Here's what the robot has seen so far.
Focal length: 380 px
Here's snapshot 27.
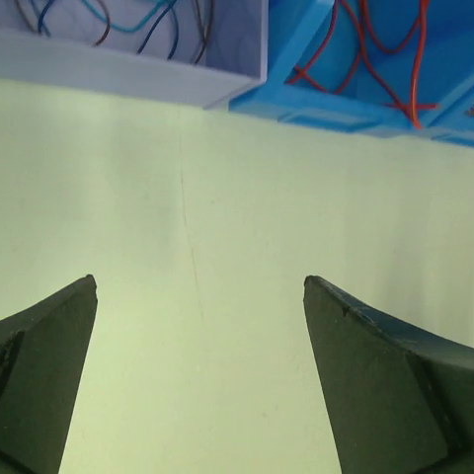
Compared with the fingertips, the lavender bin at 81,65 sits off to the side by 2.5 in to the left.
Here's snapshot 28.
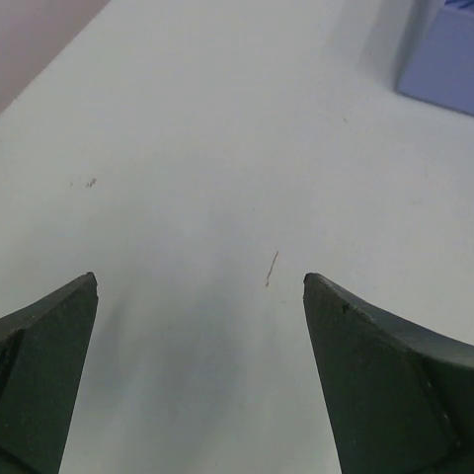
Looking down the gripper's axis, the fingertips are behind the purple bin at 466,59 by 7.3 in.
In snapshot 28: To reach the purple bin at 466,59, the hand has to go right.
